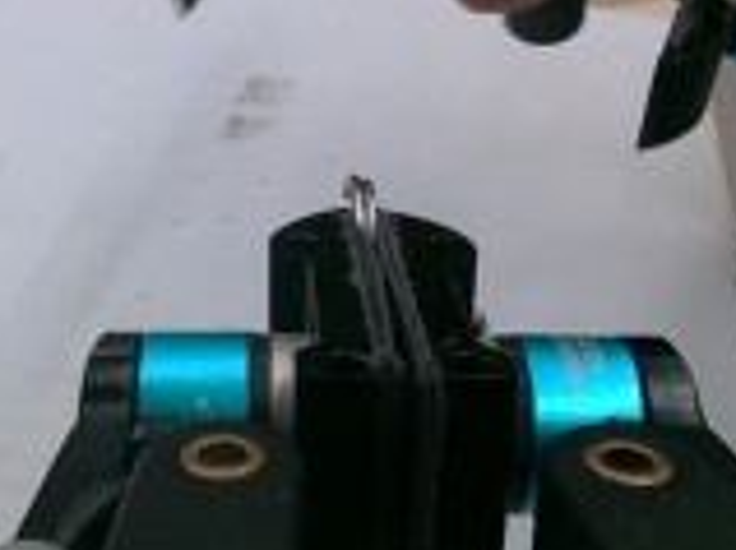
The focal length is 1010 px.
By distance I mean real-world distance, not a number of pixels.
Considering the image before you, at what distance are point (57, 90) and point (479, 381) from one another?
403 mm

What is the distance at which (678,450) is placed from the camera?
0.252 feet

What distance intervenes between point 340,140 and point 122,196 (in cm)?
10.2

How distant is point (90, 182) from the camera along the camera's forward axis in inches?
16.01

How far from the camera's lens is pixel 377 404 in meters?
0.084

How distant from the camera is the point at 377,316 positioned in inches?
3.67

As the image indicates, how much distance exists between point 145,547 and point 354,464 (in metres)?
0.025

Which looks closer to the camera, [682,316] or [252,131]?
[682,316]

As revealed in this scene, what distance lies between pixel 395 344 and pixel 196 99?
1.258 ft

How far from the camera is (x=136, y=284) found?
37.2 centimetres

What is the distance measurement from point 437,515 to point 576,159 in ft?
1.290

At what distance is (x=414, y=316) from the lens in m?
0.094

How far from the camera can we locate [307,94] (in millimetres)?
469

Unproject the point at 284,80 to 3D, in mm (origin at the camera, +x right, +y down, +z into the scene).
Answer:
(-41, -92, 473)

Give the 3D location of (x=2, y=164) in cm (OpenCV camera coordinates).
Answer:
(-15.3, -4.7, 40.6)

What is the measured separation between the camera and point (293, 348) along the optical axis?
0.290 feet

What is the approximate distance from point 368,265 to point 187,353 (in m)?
0.025

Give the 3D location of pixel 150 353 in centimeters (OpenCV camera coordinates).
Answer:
(-1.9, 0.7, 8.8)

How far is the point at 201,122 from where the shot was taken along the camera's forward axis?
0.444 meters
